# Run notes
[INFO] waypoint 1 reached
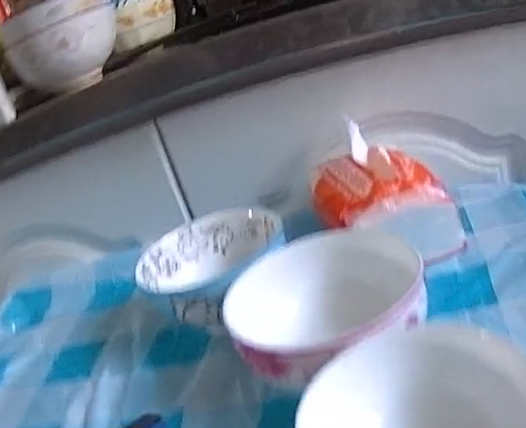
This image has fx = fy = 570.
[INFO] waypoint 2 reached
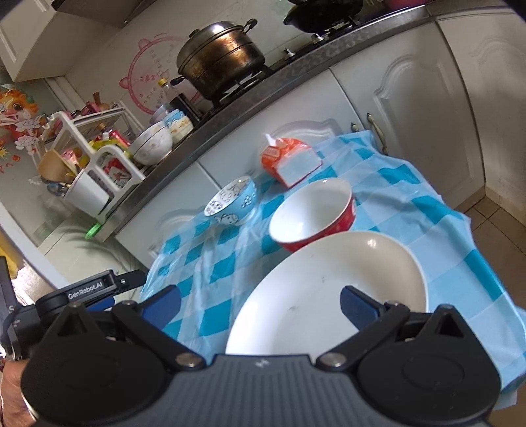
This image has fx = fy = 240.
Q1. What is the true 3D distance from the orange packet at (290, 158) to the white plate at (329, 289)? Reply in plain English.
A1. The distance separating the orange packet at (290, 158) and the white plate at (329, 289) is roughly 29.8 cm.

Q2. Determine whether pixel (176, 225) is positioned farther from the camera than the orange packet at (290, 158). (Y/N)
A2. Y

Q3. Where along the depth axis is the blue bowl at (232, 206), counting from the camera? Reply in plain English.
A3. The distance from the camera to the blue bowl at (232, 206) comes out to 43.2 cm.

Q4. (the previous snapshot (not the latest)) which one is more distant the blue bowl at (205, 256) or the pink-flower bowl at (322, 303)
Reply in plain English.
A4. Of the two, the blue bowl at (205, 256) and the pink-flower bowl at (322, 303), the farther is the blue bowl.

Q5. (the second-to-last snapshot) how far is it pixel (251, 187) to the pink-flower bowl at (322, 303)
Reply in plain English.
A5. Between pixel (251, 187) and the pink-flower bowl at (322, 303), the distance is 20.5 cm.

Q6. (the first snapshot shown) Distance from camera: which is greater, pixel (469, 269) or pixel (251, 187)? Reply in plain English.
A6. Of pixel (469, 269) and pixel (251, 187), the more remote from the camera is pixel (251, 187).

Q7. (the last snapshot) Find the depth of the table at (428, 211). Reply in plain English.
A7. The table at (428, 211) has a depth from the camera of 22.5 cm.

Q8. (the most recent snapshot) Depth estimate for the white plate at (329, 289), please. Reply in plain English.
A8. The camera sees the white plate at (329, 289) at a depth of 21.4 cm.

